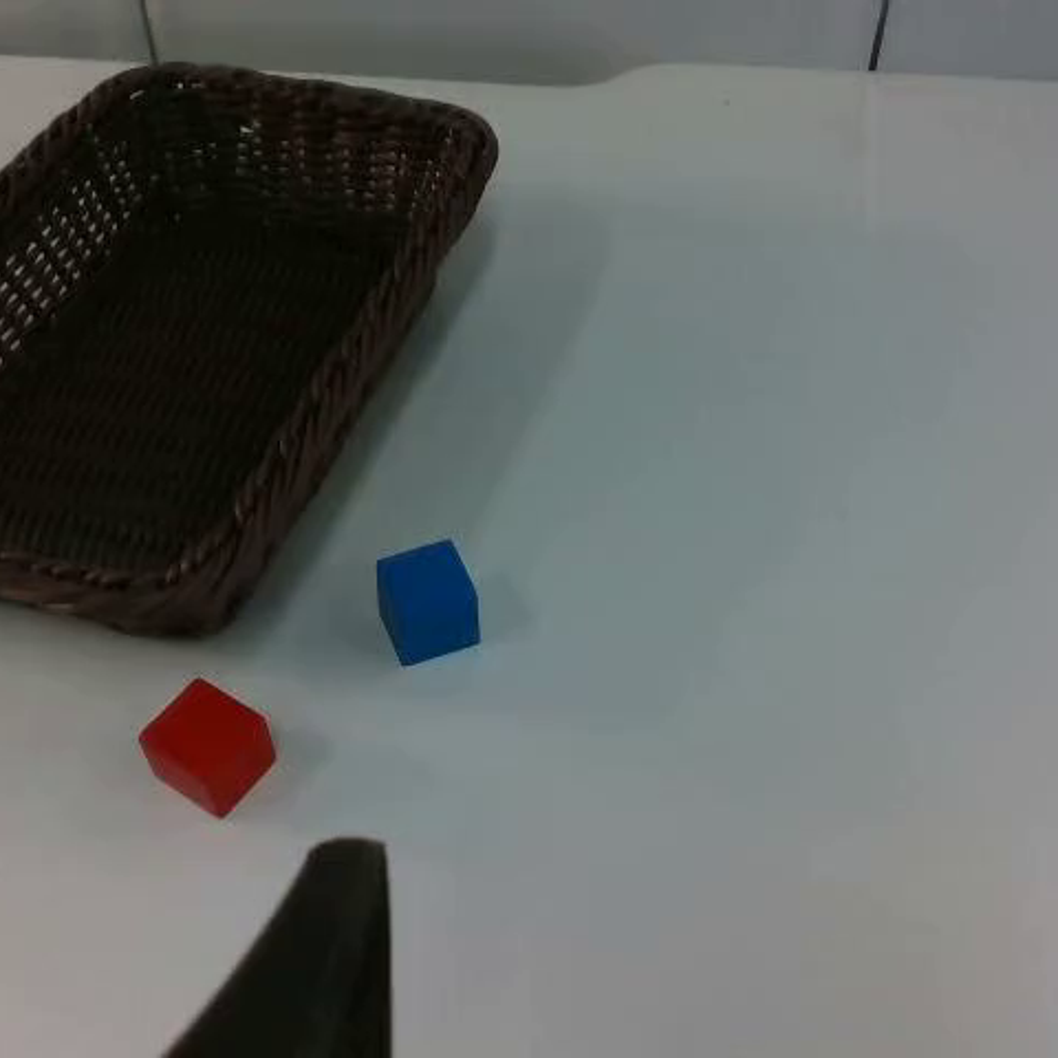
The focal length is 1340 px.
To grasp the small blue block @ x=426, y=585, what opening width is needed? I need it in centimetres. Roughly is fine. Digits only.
3

